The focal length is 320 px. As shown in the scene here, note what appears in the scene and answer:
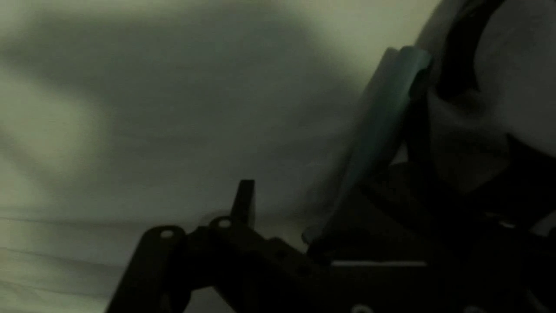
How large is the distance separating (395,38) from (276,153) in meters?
0.103

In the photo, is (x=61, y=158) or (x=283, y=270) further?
(x=61, y=158)

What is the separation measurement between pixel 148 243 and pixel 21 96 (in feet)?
0.496

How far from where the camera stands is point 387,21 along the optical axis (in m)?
0.192

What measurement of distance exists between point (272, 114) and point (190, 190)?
0.074 m

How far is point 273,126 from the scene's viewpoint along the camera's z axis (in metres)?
0.205

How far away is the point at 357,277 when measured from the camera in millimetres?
88

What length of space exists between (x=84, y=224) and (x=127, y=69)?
0.337 ft

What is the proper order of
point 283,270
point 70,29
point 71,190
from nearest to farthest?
1. point 283,270
2. point 70,29
3. point 71,190

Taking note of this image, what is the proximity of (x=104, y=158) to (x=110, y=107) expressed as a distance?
0.033 metres

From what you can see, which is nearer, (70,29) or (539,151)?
(539,151)

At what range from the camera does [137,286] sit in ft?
0.276

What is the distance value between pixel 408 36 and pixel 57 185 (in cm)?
23.8

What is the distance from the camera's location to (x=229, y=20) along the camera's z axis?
0.182 m

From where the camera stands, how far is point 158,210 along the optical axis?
210 mm

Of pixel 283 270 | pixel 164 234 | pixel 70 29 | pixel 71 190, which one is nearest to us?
pixel 283 270

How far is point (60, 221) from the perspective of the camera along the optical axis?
0.203 meters

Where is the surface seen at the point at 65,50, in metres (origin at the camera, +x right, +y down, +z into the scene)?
(-0.121, -0.060, 0.180)

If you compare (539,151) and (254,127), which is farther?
(254,127)

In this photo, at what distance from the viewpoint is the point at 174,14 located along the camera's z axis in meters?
0.179

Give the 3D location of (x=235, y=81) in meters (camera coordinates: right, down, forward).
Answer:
(-0.027, -0.047, 0.194)

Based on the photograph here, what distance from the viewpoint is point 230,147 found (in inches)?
8.09

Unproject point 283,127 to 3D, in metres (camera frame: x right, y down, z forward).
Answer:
(0.002, -0.019, 0.206)
